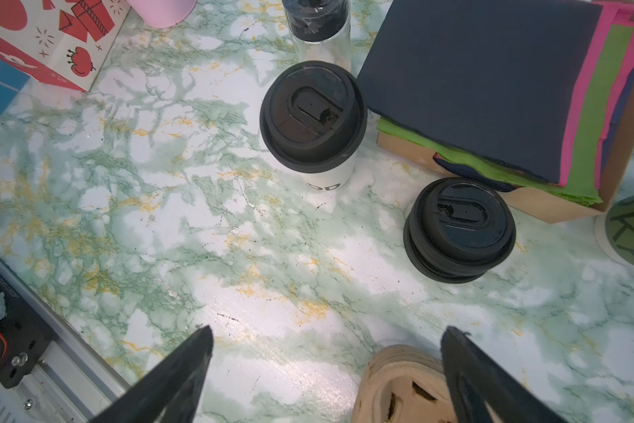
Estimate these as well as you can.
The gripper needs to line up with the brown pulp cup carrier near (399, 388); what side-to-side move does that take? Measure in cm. right: 6.6 centimetres
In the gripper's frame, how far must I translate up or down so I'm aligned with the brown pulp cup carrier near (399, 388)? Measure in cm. down: 13.7 centimetres
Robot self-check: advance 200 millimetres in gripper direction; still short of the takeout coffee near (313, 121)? no
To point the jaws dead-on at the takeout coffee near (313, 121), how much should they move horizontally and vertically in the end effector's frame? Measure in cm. left: 0.6 centimetres, up: 6.1 centimetres
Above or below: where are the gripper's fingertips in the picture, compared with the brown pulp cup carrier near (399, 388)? above
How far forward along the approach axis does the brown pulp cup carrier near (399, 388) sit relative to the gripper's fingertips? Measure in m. around 0.053 metres
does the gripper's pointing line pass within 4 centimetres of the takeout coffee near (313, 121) no
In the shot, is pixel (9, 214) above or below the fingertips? above
